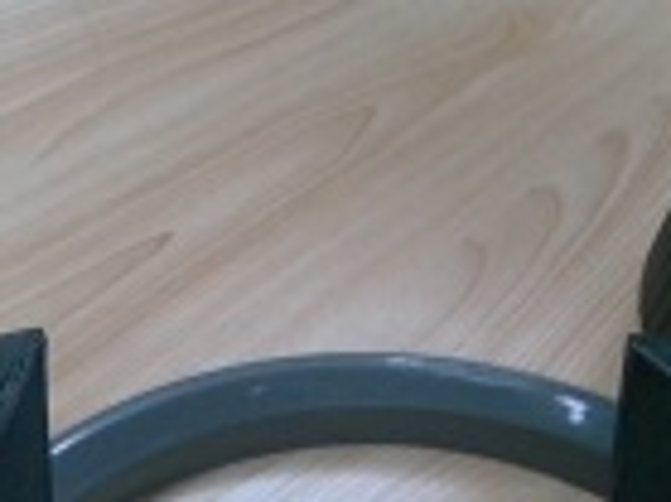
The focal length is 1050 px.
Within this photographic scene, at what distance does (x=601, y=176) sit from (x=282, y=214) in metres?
0.116

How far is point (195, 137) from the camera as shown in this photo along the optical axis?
33.2 centimetres

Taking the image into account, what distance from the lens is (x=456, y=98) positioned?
14.90 inches

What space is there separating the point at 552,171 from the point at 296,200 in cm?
9.3

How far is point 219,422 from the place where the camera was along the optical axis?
236mm

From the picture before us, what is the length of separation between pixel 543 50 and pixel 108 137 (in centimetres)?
17.9

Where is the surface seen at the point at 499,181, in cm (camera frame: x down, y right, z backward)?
(-2.2, 5.2, -35.1)

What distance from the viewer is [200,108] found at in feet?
1.127

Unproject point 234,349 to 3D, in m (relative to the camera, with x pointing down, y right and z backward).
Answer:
(0.026, -0.027, -0.273)

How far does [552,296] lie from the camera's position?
12.43 inches

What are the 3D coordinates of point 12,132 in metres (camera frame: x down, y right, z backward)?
(-0.036, -0.098, -0.314)

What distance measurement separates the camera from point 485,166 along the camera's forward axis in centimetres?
35.5

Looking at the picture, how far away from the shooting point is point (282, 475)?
248 mm

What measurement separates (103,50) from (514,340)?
16.8cm

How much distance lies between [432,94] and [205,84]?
0.266 ft

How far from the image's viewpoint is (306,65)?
1.230ft

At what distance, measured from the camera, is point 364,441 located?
0.857ft
